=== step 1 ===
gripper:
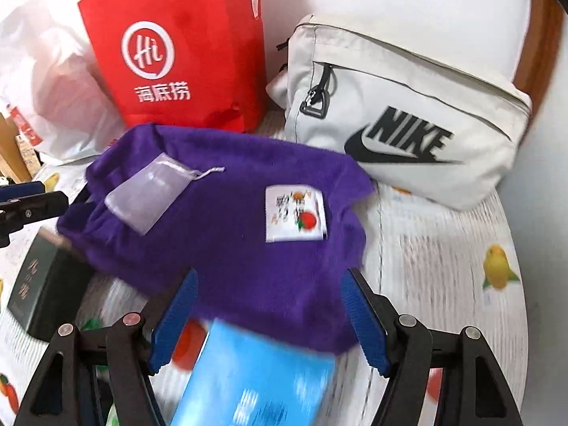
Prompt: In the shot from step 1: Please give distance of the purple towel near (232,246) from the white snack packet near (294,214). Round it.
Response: 7 centimetres

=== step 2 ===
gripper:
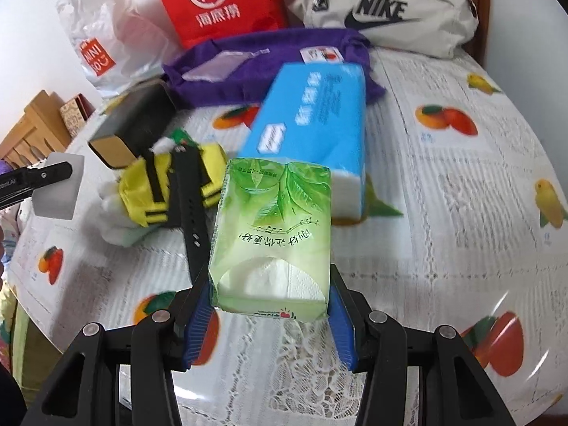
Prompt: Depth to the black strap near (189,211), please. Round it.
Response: 20 centimetres

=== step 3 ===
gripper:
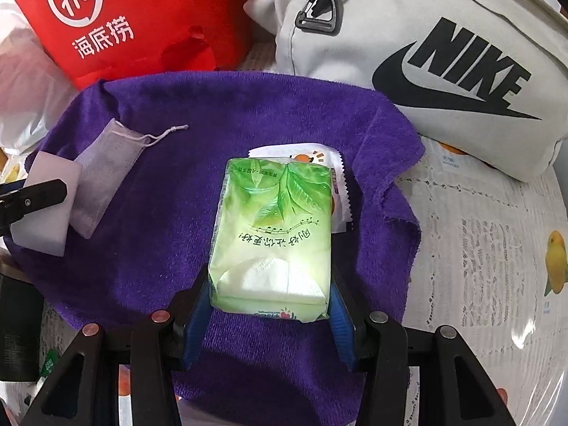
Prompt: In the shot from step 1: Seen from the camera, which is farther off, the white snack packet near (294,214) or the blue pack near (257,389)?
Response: the white snack packet

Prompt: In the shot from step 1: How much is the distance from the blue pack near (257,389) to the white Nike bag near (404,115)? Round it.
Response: 27 centimetres

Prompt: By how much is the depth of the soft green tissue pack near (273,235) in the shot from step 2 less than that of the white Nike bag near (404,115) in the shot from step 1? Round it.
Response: 10 centimetres

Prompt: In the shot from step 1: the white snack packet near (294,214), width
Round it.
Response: 6 centimetres

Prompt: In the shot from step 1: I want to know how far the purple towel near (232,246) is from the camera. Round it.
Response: 24 centimetres

